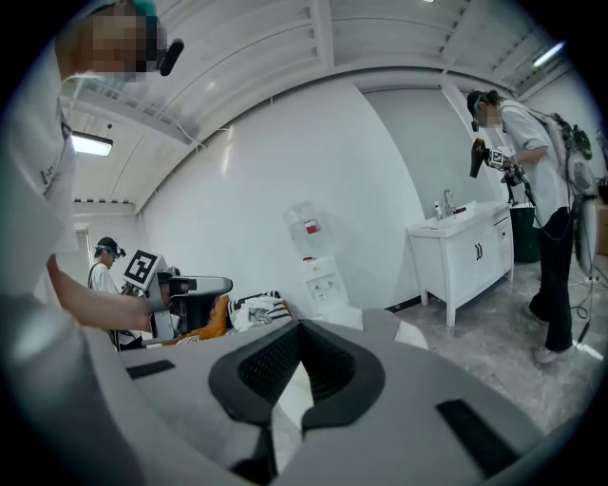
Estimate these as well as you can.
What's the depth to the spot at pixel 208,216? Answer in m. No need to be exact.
1.53
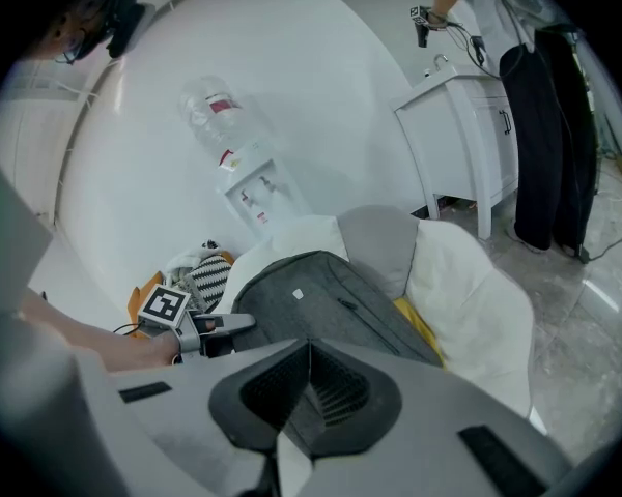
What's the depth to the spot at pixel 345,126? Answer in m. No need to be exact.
0.77
